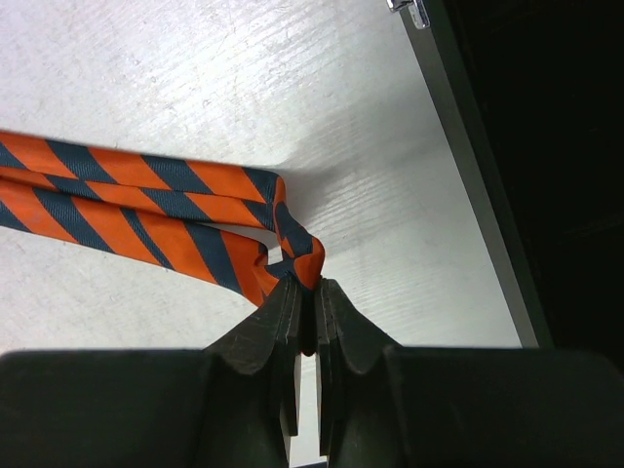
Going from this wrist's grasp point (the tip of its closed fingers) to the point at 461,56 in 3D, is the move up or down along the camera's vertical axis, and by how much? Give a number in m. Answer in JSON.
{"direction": "up", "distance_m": 0.072}

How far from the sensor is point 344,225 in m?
0.23

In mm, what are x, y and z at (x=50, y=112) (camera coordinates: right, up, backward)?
(-149, 69, -217)

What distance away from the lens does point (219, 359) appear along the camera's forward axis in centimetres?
3.8

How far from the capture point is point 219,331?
0.913ft

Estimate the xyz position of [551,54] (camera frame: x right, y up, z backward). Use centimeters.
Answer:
(9.4, 7.0, -14.8)

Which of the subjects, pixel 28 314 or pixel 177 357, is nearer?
pixel 177 357

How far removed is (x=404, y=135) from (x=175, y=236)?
144mm

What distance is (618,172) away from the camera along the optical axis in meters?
0.16

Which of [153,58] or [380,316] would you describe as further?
[380,316]

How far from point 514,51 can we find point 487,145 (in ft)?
0.18

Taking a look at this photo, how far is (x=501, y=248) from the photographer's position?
0.14 meters

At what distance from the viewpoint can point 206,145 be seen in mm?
215

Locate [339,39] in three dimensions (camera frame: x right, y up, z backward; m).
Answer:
(0.014, 0.092, -0.182)

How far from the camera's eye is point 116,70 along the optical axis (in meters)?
0.20

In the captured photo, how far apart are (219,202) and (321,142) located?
6.8 cm

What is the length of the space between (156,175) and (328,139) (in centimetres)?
10.1

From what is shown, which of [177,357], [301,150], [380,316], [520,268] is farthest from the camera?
[380,316]

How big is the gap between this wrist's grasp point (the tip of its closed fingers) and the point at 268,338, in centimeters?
6.6

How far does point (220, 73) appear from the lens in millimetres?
196

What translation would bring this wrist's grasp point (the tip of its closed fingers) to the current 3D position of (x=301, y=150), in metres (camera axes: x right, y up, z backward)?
(-0.002, 0.063, -0.060)

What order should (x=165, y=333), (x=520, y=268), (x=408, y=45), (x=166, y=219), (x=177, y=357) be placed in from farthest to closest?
1. (x=165, y=333)
2. (x=166, y=219)
3. (x=408, y=45)
4. (x=520, y=268)
5. (x=177, y=357)

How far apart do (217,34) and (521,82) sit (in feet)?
0.46

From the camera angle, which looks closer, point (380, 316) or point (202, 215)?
point (202, 215)

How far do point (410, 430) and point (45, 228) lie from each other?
0.28 m

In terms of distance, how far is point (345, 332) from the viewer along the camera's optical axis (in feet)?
0.29

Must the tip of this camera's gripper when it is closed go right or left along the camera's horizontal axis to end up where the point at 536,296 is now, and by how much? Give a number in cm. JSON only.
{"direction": "right", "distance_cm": 9.1}
